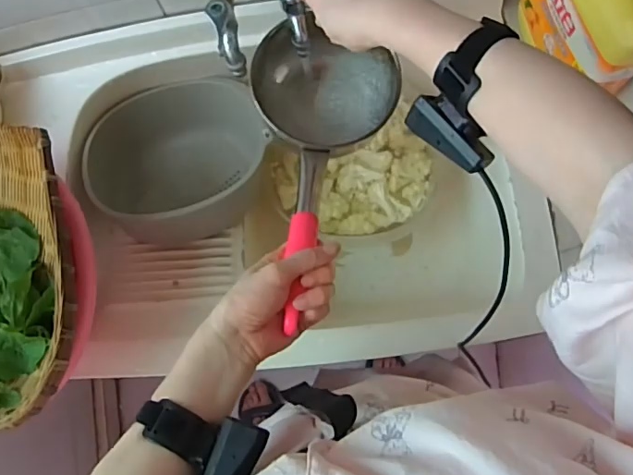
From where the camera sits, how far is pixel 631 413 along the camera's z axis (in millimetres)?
249

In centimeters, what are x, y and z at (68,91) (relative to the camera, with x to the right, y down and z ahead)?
(-34.8, -20.2, 72.5)

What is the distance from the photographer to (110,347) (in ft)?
2.242

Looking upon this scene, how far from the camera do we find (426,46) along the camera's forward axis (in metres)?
0.377

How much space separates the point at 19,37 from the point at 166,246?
1.215 feet

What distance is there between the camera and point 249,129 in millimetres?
830

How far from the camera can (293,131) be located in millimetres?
616

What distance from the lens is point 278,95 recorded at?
638mm

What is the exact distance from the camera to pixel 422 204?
0.787 meters

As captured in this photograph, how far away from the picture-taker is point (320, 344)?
25.93 inches

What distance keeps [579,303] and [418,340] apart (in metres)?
0.397

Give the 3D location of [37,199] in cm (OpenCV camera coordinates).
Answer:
(-31.3, -4.0, 58.5)

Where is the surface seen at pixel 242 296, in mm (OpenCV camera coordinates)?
(-60, 48, 456)

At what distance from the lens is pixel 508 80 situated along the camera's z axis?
33.1cm

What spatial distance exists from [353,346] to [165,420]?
0.966 feet
